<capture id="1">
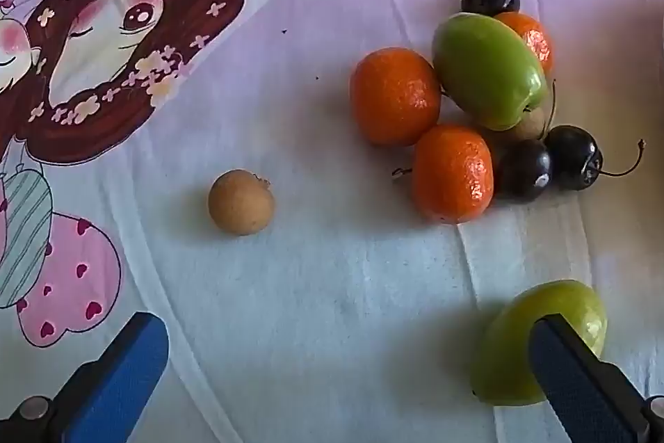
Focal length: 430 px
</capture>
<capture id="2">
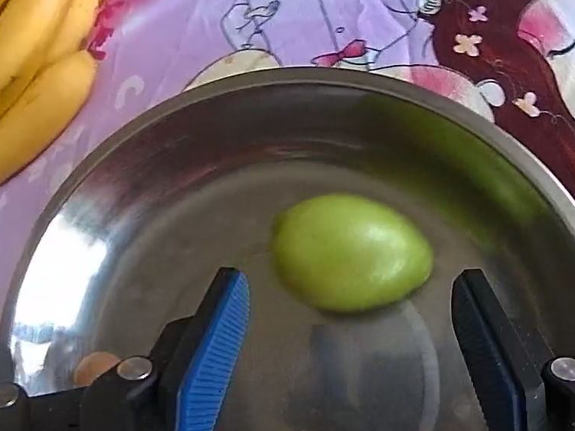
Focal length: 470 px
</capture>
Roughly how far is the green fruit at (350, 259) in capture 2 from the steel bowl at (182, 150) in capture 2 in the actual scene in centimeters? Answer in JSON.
{"value_cm": 9.0}
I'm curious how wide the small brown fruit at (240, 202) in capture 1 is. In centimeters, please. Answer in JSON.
{"value_cm": 2.6}
